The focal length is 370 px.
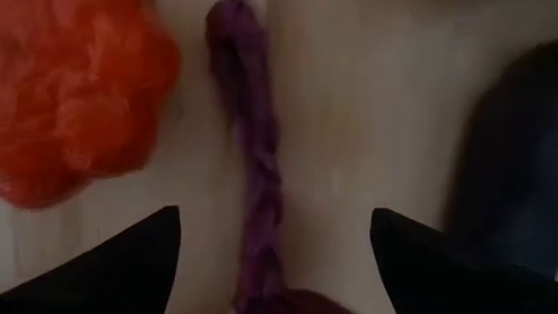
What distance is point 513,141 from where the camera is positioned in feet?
0.419

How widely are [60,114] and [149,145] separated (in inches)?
0.92

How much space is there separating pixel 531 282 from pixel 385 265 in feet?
0.125

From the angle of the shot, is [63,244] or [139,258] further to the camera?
[63,244]

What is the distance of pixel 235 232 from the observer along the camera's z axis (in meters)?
0.149

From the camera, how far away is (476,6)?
0.137 m

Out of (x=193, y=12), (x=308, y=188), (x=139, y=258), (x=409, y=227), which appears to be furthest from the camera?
(x=308, y=188)

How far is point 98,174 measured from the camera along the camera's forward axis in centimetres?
8.9

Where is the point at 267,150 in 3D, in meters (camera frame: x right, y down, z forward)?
(-0.004, -0.002, 0.127)

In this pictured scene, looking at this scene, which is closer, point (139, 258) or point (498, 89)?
point (139, 258)

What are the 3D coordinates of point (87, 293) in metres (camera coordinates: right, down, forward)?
(-0.031, 0.022, 0.056)

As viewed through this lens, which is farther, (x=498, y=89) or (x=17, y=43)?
(x=498, y=89)

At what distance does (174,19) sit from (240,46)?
3.1 cm

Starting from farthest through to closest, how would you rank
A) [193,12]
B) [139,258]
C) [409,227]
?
[193,12], [409,227], [139,258]

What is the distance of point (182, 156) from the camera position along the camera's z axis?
138 mm

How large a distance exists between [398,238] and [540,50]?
0.297 ft

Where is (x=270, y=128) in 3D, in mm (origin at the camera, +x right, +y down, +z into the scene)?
(-3, -10, 126)

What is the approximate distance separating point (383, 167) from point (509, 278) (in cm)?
8.3

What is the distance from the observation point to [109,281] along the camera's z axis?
0.060 meters

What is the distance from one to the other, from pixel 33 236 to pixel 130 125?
9.2cm

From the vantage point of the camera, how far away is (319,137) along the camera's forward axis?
0.468 feet

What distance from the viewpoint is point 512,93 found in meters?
0.132

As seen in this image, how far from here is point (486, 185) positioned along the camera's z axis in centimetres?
13.7
